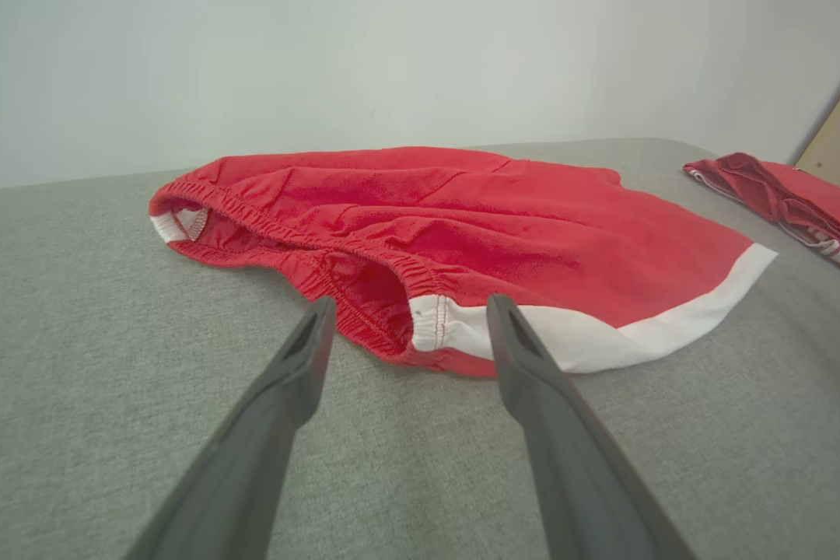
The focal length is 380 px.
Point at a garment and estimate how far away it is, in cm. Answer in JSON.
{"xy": [401, 230], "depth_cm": 21.1}
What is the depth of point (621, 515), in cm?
5.3
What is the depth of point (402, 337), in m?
0.186
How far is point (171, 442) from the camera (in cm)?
15.0
